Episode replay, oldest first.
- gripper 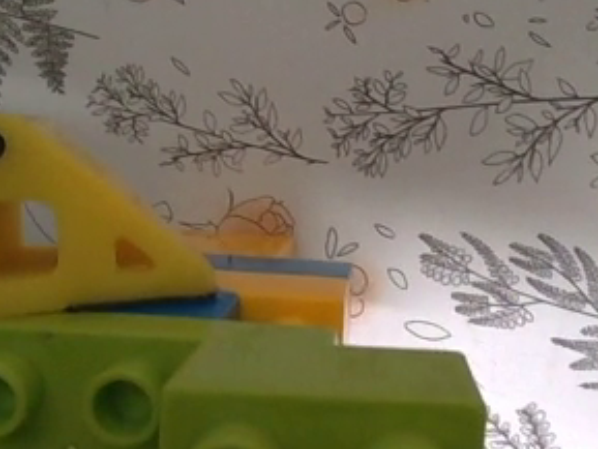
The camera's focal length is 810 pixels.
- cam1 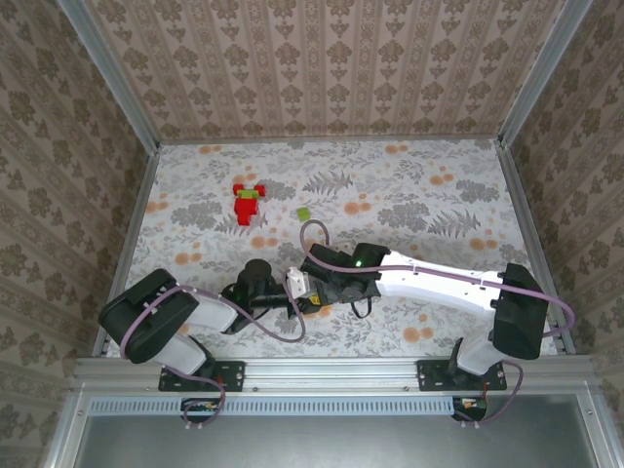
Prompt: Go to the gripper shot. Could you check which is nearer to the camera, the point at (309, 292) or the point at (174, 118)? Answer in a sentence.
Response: From the camera's viewpoint, the closer of the point at (309, 292) and the point at (174, 118) is the point at (309, 292).

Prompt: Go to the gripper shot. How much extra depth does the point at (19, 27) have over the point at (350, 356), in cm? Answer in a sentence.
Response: Seen from the camera, the point at (19, 27) lies further off than the point at (350, 356) by about 11.6 cm.

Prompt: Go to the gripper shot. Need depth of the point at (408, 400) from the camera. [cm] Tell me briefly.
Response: The depth of the point at (408, 400) is 7.5 cm.

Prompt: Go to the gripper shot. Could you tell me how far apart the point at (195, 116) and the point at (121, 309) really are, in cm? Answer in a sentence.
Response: Taking depth into account, the point at (195, 116) and the point at (121, 309) are 10.0 cm apart.

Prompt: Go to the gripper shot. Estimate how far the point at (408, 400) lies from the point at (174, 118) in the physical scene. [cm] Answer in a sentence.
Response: The Euclidean distance from the point at (174, 118) to the point at (408, 400) measures 14.0 cm.

